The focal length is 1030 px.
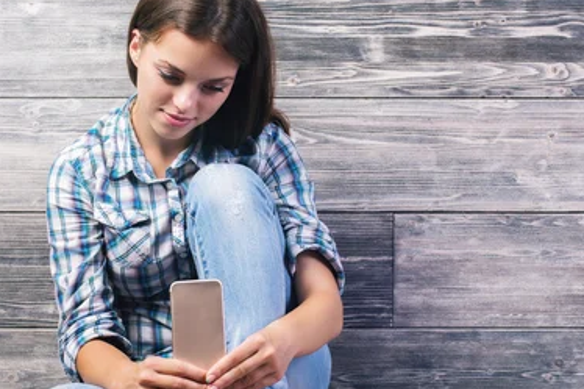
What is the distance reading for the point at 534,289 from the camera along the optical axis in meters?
1.99

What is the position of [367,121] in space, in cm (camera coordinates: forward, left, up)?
(200, -15, 14)

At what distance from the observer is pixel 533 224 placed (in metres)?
1.99

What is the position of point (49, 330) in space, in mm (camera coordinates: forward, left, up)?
(1949, 464, -259)

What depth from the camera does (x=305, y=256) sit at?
159 centimetres

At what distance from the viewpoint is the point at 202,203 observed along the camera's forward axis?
1.44m

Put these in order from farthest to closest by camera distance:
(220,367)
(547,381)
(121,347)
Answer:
(547,381), (121,347), (220,367)

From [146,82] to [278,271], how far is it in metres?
0.35

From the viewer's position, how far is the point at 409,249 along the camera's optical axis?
6.53 ft

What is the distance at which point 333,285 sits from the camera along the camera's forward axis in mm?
1567

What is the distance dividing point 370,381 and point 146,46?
2.66 feet

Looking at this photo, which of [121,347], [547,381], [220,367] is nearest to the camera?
[220,367]

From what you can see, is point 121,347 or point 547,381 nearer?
point 121,347

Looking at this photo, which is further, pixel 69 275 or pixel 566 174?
pixel 566 174

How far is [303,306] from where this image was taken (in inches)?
57.4

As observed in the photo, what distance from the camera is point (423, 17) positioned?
2.01m

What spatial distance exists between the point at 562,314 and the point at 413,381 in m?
0.32

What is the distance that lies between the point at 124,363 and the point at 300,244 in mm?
344

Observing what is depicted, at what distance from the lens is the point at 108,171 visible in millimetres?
1588

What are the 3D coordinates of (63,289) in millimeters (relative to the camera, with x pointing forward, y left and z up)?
(1515, 339, -141)

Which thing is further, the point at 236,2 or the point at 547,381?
the point at 547,381

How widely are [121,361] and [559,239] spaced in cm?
98

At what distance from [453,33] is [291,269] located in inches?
27.0
